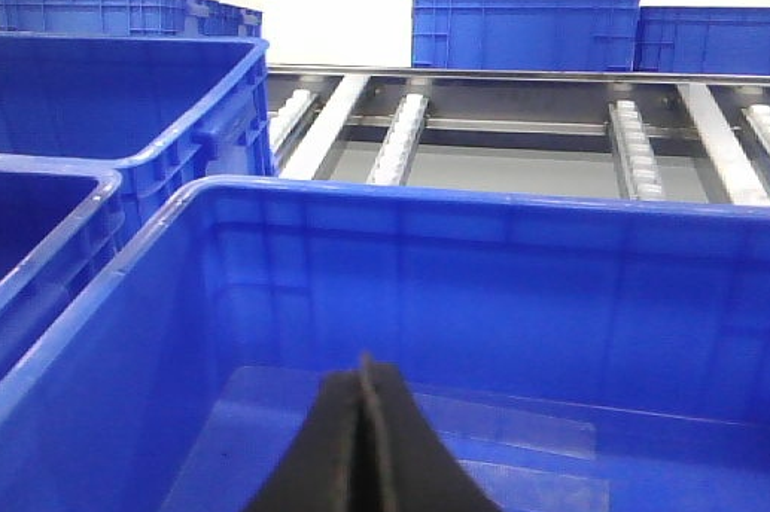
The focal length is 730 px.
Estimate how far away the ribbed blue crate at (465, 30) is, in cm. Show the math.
True span ≈ 42.9 cm
Opposite edges: (413, 31), (635, 31)
Apparent span = 635 − 413 = 222 px
Depth = focal length × true span / apparent span = 730 × 42.9 / 222 = 141.1 cm
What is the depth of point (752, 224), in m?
0.43
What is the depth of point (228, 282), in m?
0.53
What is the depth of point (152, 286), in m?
0.43
